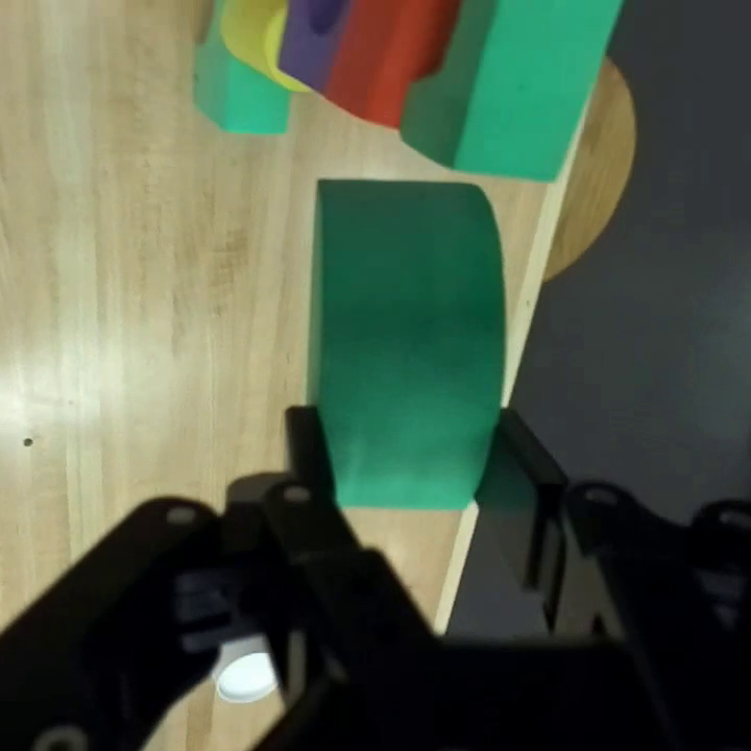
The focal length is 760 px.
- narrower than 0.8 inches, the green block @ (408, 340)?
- no
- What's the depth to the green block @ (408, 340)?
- around 6.3 inches
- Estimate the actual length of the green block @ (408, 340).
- around 3.0 inches
